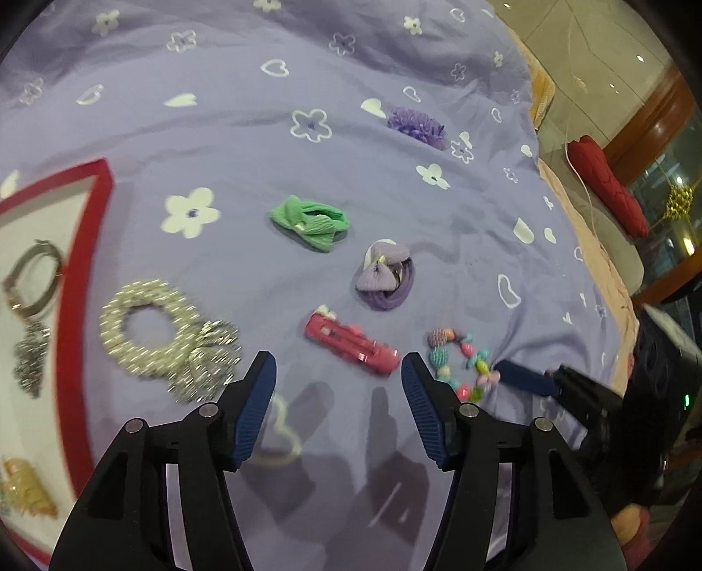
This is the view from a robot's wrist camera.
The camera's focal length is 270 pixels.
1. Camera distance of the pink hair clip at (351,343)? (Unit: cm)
about 15.6 cm
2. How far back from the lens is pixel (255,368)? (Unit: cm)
about 10.1 cm
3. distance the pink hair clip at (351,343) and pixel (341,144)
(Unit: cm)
about 19.2 cm
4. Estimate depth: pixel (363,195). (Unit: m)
about 0.220 m
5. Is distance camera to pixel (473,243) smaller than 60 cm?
yes
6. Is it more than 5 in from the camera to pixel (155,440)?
no
